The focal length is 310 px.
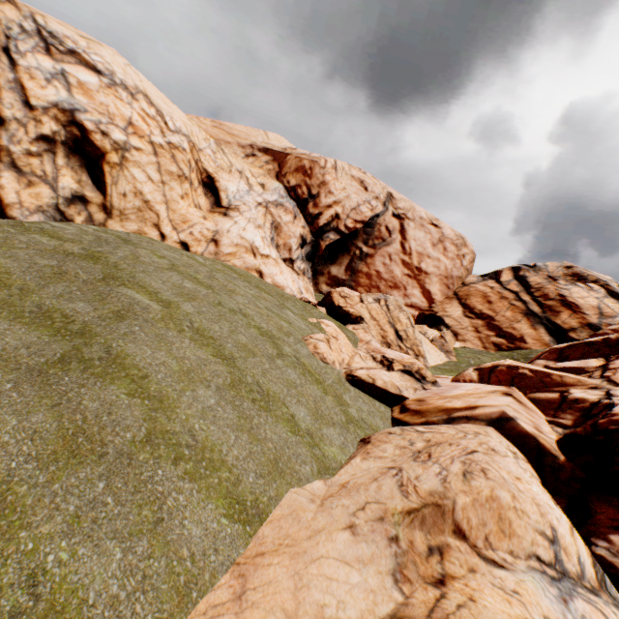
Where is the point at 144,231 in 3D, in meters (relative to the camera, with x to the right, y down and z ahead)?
(-10.49, -4.95, 19.69)

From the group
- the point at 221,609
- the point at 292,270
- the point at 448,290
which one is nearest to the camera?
the point at 221,609

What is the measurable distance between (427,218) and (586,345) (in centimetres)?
2519

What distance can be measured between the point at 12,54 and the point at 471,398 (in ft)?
85.6

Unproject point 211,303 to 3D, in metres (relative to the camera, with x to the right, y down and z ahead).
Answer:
(-4.10, -0.26, 12.91)

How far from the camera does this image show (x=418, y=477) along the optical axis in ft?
22.9

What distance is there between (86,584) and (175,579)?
124 centimetres

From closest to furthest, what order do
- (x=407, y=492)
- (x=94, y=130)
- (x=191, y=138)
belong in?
(x=407, y=492) < (x=94, y=130) < (x=191, y=138)

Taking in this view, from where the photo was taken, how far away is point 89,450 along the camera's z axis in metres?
5.94

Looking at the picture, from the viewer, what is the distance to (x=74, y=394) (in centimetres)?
683

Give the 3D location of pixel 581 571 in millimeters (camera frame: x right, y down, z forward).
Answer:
(5240, 5036, 5957)

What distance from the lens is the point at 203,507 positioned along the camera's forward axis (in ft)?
19.8

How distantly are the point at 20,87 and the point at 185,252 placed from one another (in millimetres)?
10179

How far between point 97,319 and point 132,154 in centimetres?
1374

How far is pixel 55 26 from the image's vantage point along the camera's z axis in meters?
16.2

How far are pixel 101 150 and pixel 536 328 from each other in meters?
38.6

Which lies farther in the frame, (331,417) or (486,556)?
(331,417)

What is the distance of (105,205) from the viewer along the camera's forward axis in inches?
696

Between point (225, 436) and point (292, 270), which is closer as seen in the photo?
point (225, 436)

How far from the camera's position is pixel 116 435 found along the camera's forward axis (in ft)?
20.8

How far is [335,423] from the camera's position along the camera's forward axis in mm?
10602

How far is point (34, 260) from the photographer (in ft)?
37.1

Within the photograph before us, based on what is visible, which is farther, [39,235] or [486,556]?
[39,235]
